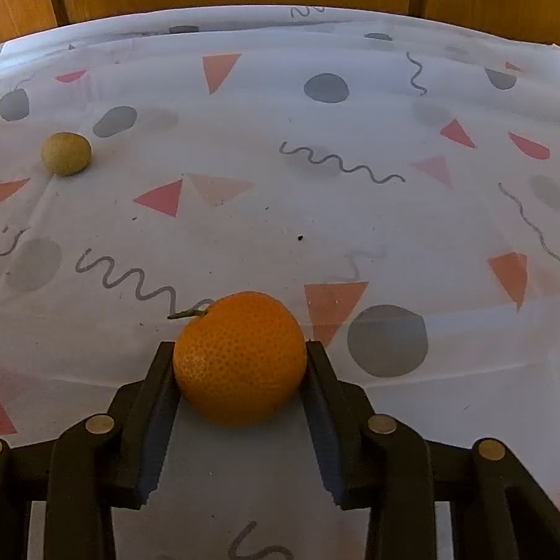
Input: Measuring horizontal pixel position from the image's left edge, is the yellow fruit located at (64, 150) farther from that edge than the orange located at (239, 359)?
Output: No
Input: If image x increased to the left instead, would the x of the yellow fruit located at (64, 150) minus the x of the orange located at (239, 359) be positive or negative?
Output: Positive
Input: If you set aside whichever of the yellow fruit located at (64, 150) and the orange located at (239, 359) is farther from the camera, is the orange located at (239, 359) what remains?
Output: Yes
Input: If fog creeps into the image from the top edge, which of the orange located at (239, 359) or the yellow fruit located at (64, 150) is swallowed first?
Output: The yellow fruit
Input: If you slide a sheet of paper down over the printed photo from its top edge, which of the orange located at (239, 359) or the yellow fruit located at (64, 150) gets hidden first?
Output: The yellow fruit
